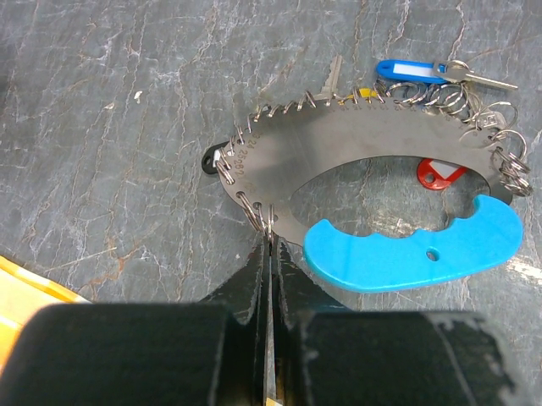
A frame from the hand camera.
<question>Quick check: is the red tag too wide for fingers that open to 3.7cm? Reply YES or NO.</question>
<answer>NO.</answer>
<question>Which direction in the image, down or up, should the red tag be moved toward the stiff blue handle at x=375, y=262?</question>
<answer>Down.</answer>
